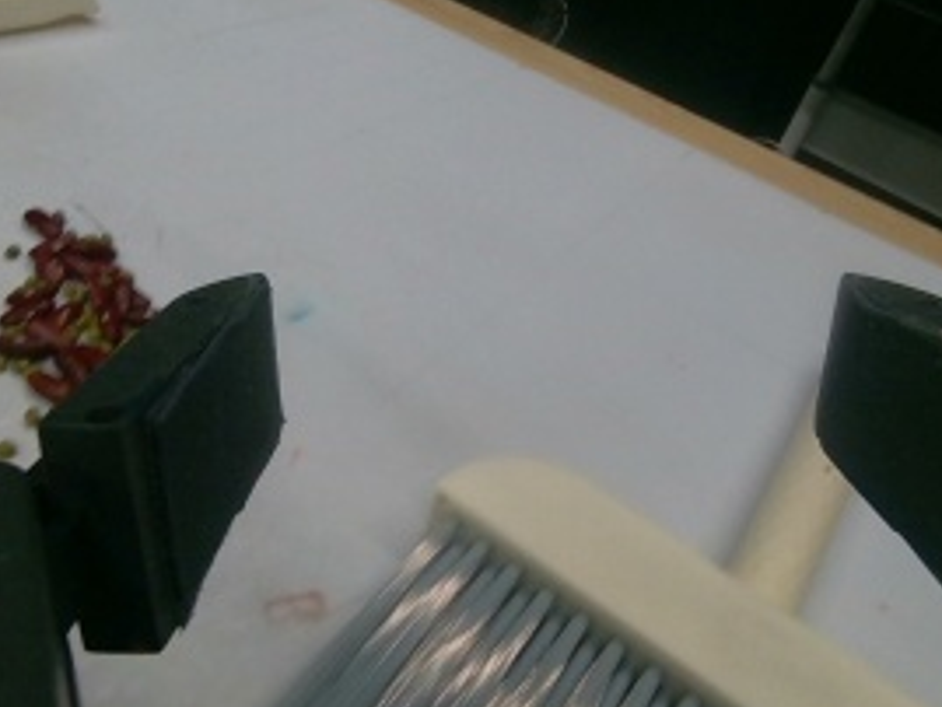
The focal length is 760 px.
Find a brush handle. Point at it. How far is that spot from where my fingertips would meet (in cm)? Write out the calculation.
Where the fingertips would meet: at (549, 341), depth ~ 11.2 cm
Brush handle: at (793, 530), depth ~ 23.7 cm
Forward = object depth - fingertip depth = 23.7 - 11.2 = 12.5 cm
Right of the fingertips ~ 8.6 cm
Down from the fingertips ~ 6.6 cm
Total distance = sqrt(forward**2 + right**2 + down**2) = sqrt(12.5**2 + 8.6**2 + 6.6**2) = 16.5 cm
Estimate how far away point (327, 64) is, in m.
0.42
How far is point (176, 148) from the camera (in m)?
0.32
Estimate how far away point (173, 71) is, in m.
0.37
